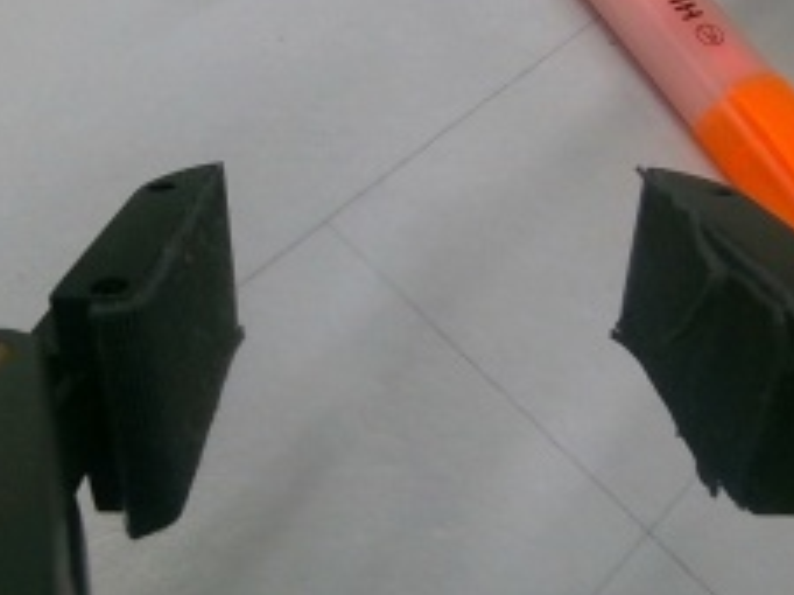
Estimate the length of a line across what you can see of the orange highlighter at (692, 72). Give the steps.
True size ≈ 2.2 cm
Opposite edges: (667, 96), (736, 32)
Size in pixels = sqrt((736 - 667)^2 + (96 - 32)^2) = 94 px
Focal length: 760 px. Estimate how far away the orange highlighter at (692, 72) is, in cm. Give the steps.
Distance from the camera = focal length * true size / size in pixels = 760 * 2.2 / 94 = 17.8 cm
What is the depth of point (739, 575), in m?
0.14
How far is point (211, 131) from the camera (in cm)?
18.1
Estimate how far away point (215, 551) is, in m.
0.14
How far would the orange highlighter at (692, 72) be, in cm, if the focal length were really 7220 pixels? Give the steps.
Distance from the camera = focal length * true size / size in pixels = 7220 * 2.2 / 94 = 169.0 cm
